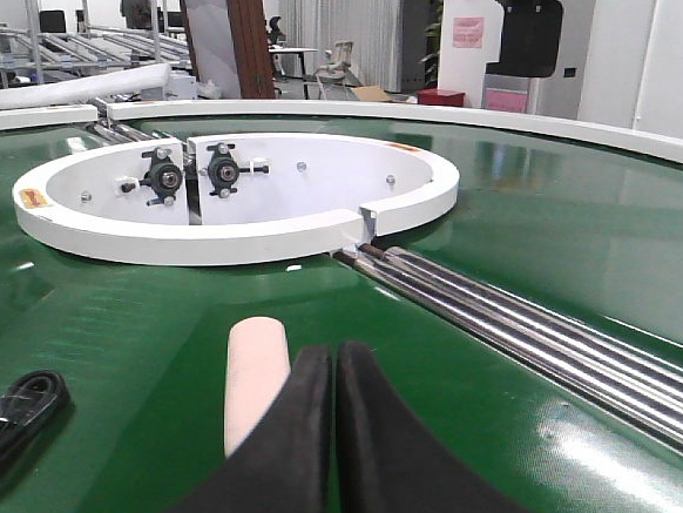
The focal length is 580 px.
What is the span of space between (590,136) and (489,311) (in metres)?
0.945

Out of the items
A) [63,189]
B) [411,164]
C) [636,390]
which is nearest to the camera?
[636,390]

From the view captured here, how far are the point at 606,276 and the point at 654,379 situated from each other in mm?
203

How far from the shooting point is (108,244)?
0.617 metres

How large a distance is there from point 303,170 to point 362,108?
603 mm

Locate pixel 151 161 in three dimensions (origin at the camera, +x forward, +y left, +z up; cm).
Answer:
(103.3, 34.0, 17.1)

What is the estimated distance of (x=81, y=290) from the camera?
567 millimetres

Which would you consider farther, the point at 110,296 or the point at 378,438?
the point at 110,296

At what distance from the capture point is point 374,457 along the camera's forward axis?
0.077 metres

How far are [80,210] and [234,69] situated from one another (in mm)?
1354

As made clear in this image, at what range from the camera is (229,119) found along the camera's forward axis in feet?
5.283

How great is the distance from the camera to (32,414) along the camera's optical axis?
14.42 inches

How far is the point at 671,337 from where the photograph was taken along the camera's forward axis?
51.1cm

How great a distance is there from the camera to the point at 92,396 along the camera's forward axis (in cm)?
41.5

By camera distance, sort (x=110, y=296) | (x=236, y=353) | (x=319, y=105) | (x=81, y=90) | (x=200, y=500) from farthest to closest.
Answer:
(x=81, y=90), (x=319, y=105), (x=110, y=296), (x=236, y=353), (x=200, y=500)

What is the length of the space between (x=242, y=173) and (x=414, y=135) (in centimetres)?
48.7

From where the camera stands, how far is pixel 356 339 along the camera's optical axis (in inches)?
19.52

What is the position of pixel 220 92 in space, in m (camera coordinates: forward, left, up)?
(2.227, 0.470, 0.638)

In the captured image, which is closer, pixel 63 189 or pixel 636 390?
pixel 636 390

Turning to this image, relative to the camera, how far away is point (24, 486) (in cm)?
33.6

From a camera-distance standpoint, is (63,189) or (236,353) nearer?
(236,353)

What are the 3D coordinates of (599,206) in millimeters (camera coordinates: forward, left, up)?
(876, -383, 76)

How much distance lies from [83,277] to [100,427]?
25.3cm
